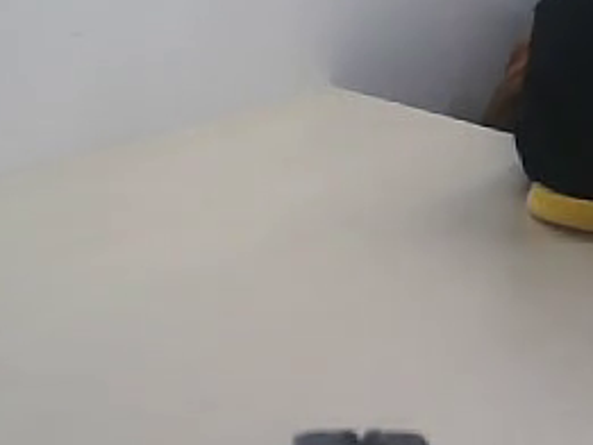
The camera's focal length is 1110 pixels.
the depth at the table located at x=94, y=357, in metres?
I'd estimate 0.613 m.
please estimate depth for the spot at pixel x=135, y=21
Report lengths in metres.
About 0.929 m from the camera.
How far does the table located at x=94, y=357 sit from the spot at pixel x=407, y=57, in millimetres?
Roughly 747 mm.
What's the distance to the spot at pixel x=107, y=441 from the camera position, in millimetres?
It's 540 mm away.
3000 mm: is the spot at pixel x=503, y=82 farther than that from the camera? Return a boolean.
False
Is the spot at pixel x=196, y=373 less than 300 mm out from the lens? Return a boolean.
False
